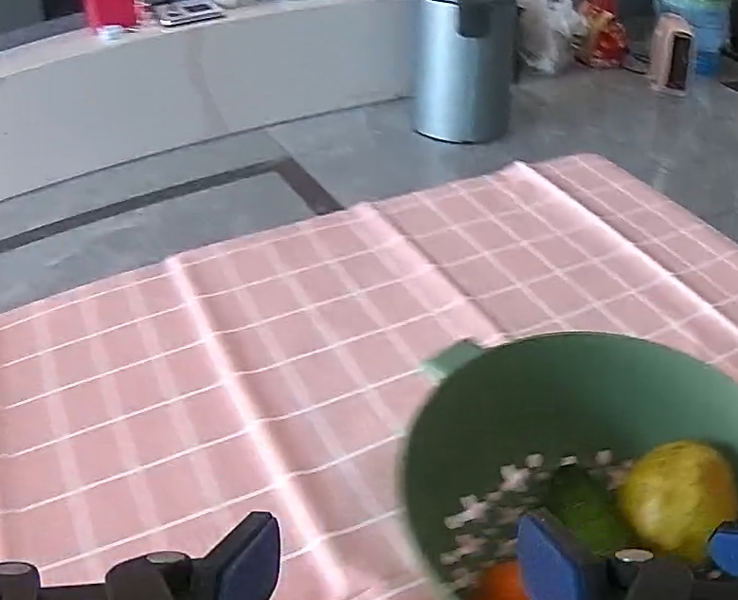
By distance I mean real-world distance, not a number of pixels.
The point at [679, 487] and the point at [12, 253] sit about 141 cm from each other.
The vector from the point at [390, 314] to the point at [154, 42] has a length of 130 cm.
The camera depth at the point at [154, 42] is 152 cm.
